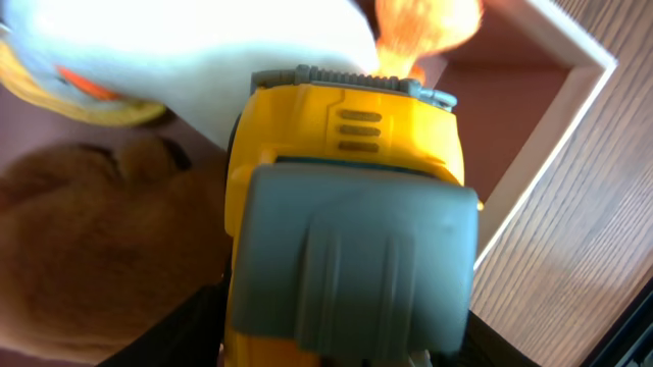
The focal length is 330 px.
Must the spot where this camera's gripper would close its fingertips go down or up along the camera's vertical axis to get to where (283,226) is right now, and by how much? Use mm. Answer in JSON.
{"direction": "up", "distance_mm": 26}

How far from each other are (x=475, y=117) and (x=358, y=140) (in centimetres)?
9.4

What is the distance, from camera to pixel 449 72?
17.5 cm

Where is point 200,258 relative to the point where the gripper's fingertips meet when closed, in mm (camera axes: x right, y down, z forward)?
(-42, -9, 15)

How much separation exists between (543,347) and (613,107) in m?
0.208

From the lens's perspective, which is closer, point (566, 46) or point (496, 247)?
point (566, 46)

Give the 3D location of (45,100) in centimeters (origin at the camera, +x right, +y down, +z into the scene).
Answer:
(-10.0, -3.0, 11.6)

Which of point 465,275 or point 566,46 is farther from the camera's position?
point 566,46

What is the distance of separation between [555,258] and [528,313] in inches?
2.09

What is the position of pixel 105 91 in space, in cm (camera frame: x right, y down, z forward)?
(-7.7, -3.2, 11.3)

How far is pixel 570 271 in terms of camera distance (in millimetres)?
262

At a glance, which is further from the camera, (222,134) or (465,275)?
(222,134)

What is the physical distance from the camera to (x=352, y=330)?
6.0cm

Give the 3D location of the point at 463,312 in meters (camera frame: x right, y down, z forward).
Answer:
(0.025, 0.024, 0.061)

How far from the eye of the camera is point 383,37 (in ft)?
0.349

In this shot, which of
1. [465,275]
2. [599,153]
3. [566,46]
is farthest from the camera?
[599,153]

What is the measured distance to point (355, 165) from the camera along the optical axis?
0.226ft

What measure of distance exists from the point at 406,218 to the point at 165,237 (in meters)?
0.085

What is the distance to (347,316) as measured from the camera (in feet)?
0.196

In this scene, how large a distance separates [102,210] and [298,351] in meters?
0.084

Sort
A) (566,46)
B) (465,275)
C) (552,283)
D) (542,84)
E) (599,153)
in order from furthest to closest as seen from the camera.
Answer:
(552,283), (599,153), (542,84), (566,46), (465,275)

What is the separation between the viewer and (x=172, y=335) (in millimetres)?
64

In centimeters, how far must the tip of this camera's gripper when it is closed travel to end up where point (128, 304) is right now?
6.1

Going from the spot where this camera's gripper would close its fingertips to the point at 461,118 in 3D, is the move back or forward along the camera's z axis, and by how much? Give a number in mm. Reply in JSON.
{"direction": "forward", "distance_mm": 54}

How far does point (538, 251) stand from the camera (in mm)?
248

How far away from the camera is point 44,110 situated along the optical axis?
15.1 centimetres

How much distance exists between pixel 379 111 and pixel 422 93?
17 mm
